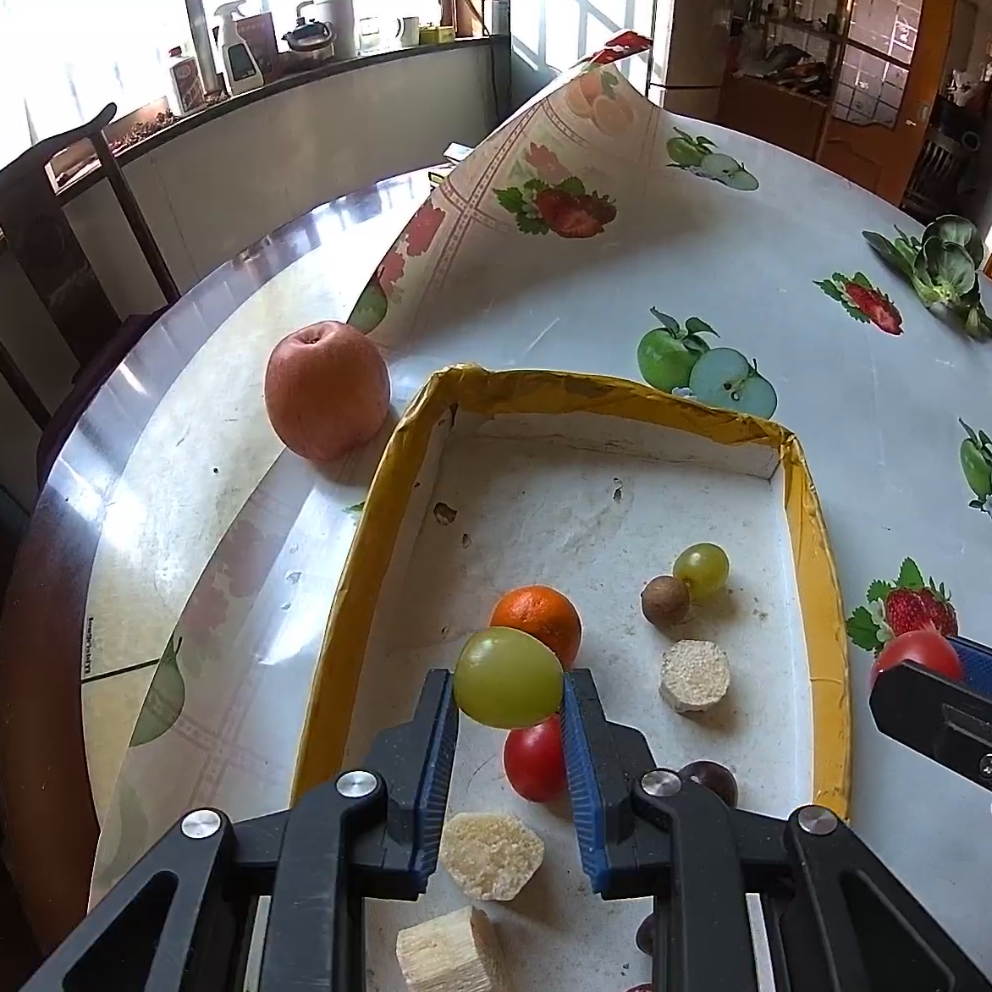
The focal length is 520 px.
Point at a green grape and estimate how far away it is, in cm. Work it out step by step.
Position in the image: (506, 680)
Edge pixels: (454, 677), (561, 677)
Span in the image = 561 − 454 = 107 px
Physical span ≈ 2.4 cm
Distance from the camera = focal length × physical span / span in the image = 520 × 2.4 / 107 = 11.7 cm
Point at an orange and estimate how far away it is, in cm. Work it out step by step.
Position in the image: (539, 611)
Edge pixels: (502, 595), (579, 640)
Span in the image = √((579 − 502)² + (640 − 595)²) = 89 px
Physical span ≈ 3.3 cm
Distance from the camera = focal length × physical span / span in the image = 520 × 3.3 / 89 = 19.3 cm
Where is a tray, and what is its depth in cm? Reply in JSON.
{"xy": [572, 482], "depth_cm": 25.7}
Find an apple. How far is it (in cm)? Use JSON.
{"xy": [327, 386], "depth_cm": 23.5}
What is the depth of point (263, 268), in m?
0.450
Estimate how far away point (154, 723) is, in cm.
16.9
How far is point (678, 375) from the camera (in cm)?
29.3
